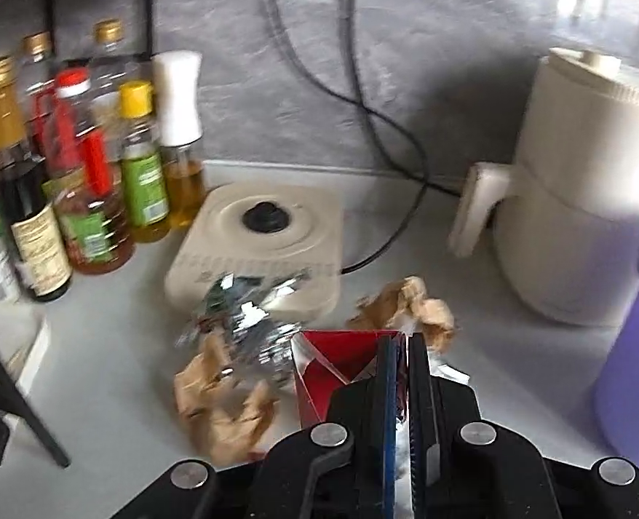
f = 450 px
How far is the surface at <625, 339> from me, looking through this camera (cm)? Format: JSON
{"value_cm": 28.4}
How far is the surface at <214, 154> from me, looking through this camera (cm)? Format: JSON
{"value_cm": 57.7}
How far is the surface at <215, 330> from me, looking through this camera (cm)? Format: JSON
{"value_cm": 35.0}
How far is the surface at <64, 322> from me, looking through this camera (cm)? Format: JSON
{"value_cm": 40.5}
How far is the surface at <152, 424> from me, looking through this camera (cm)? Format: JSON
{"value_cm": 32.6}
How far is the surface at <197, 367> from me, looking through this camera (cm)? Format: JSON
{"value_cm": 32.8}
